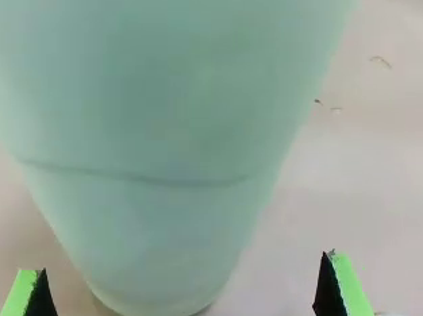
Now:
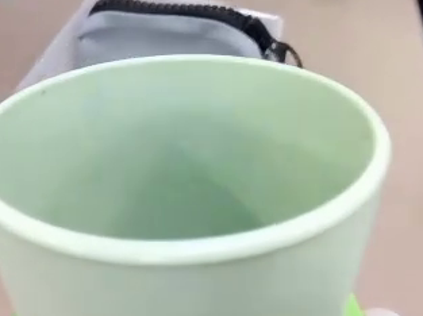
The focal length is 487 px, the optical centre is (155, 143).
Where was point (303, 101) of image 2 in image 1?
moved
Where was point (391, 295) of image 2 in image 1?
out of view
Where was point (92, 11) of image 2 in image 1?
out of view
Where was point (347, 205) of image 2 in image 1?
on the gripper
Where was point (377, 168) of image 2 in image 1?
on the gripper
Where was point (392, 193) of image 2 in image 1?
out of view
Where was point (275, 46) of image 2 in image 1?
out of view
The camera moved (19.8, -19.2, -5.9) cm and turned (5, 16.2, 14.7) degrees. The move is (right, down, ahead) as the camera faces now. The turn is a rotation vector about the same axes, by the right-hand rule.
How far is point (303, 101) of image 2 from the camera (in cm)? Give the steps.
Match in image 1: it moved, so can't triangulate
Estimated depth: about 11.0 cm
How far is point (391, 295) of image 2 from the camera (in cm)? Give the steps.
Match in image 1: out of view, so can't triangulate
Estimated depth: about 37.1 cm
